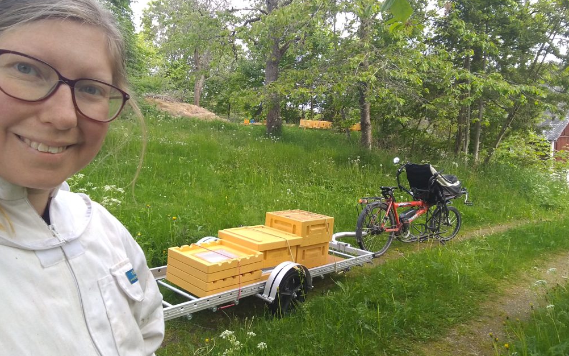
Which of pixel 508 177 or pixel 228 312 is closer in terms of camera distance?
pixel 228 312

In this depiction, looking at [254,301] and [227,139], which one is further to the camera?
[227,139]

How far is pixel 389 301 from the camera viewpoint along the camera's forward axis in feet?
14.2

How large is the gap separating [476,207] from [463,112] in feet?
16.9

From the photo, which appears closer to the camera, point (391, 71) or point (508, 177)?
point (391, 71)

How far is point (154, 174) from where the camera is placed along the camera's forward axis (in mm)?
7943

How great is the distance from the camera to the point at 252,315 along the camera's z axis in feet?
14.1

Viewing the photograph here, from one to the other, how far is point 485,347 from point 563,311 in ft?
2.36

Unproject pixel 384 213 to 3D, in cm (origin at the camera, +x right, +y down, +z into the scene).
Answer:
(155, 55, 646)

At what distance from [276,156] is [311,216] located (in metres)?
5.91

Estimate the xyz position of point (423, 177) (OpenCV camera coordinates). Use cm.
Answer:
(237, -1, 708)

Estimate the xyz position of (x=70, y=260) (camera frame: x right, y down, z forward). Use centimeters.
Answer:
(-54, 21, 103)

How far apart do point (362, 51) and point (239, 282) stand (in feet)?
26.5

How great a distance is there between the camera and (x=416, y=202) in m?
7.12

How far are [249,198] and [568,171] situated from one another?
15.2 m

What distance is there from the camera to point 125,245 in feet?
4.33

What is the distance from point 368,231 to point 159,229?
9.94ft

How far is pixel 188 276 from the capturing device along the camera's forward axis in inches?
150

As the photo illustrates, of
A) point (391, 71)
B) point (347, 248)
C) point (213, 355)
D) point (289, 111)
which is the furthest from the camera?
point (289, 111)

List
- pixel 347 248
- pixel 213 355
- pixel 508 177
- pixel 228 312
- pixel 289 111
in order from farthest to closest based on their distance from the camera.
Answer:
pixel 289 111 → pixel 508 177 → pixel 347 248 → pixel 228 312 → pixel 213 355

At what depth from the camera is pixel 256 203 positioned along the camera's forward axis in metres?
7.21

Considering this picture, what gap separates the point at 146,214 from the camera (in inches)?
228

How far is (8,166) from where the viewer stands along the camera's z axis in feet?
2.91
